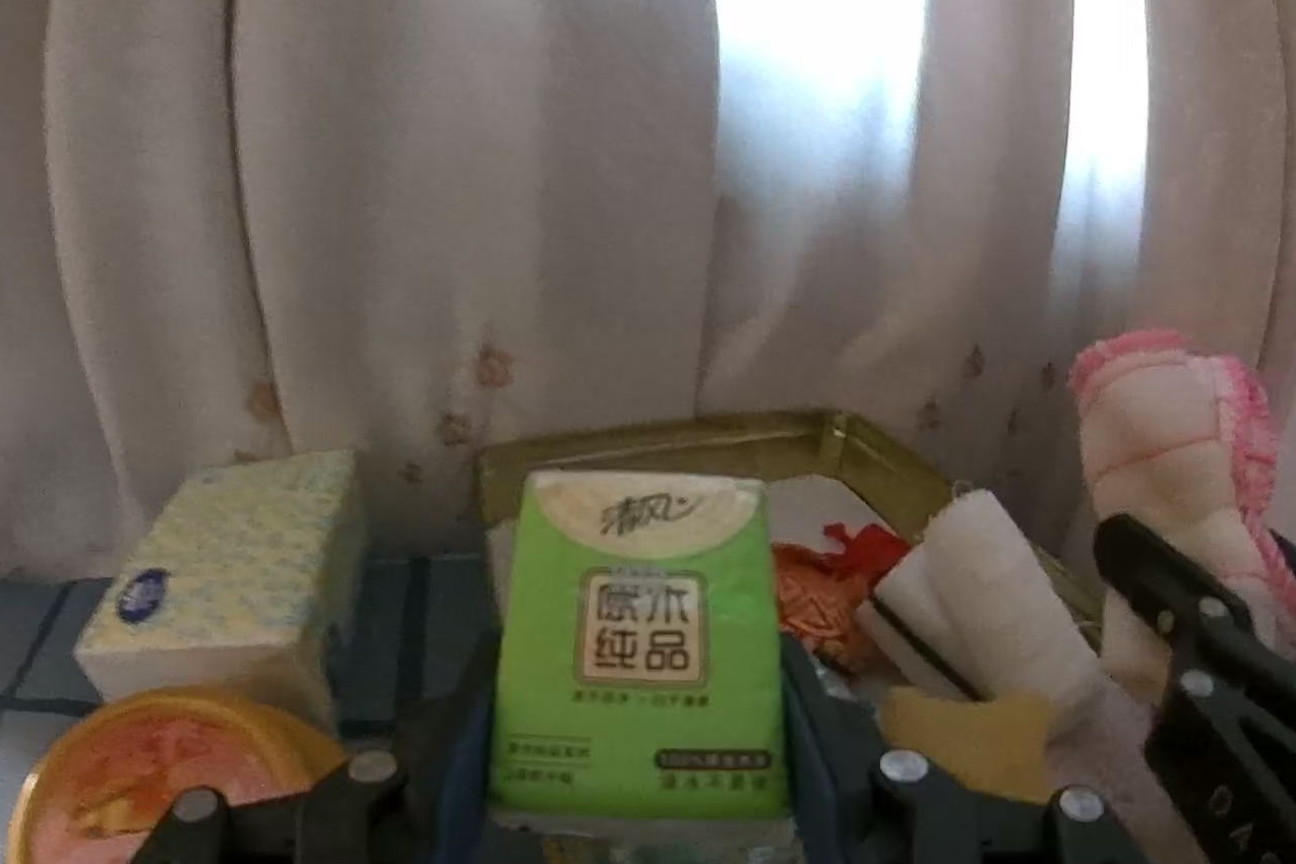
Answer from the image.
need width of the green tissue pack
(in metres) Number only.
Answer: 0.048
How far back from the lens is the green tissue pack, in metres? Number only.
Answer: 0.097
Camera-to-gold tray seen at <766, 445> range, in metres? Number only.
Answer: 0.315
